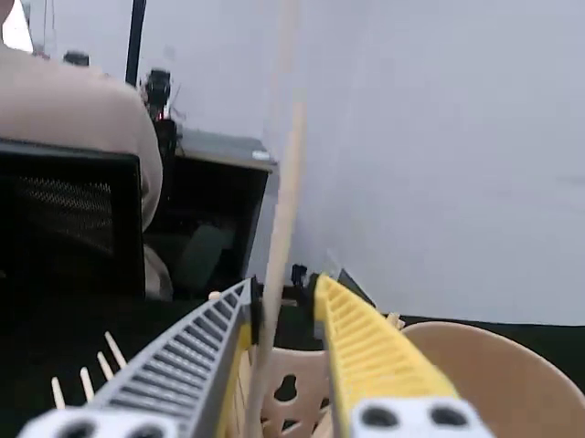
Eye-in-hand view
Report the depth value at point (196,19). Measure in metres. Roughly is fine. 1.6 meters
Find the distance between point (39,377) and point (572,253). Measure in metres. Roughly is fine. 0.8 meters
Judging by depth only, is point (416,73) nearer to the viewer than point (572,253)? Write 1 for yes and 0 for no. 0
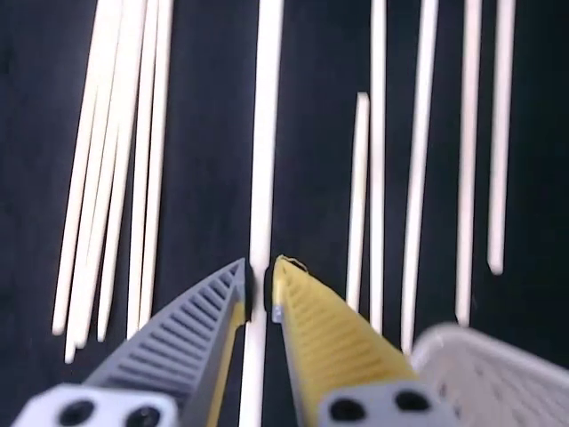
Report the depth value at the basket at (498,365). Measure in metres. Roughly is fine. 0.2 meters
